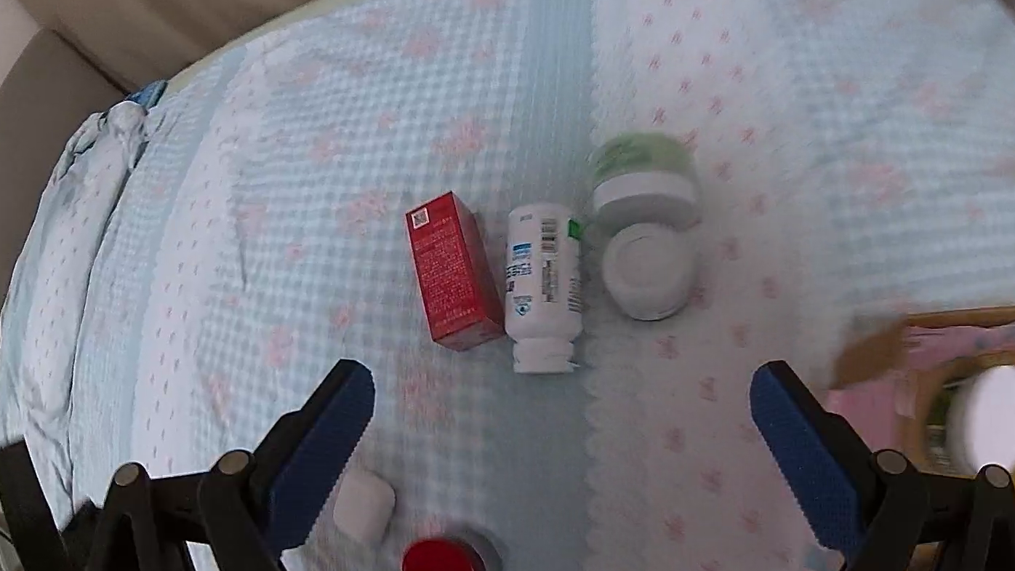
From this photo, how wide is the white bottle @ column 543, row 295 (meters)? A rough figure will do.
0.05 m

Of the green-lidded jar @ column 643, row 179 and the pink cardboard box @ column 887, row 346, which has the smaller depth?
the pink cardboard box

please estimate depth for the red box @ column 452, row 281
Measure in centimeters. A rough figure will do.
28 cm

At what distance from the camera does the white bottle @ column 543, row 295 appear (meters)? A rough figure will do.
0.26 m

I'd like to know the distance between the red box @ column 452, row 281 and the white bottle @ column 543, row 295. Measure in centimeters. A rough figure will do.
6 cm

